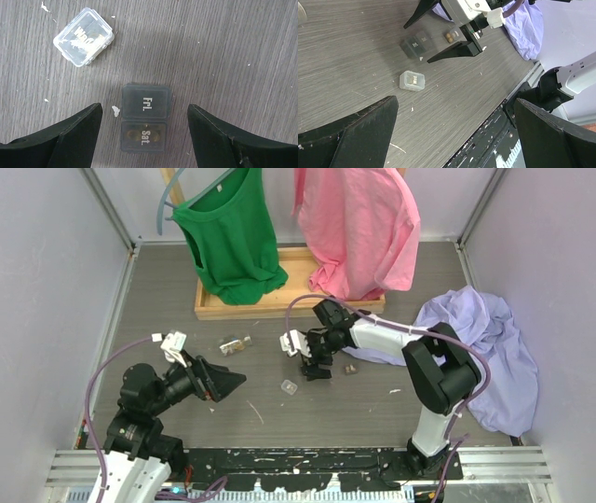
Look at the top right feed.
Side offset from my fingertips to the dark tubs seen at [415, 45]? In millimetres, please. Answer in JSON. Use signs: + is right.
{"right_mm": -77}
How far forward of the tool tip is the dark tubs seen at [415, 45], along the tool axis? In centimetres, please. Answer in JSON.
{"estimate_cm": 20.1}
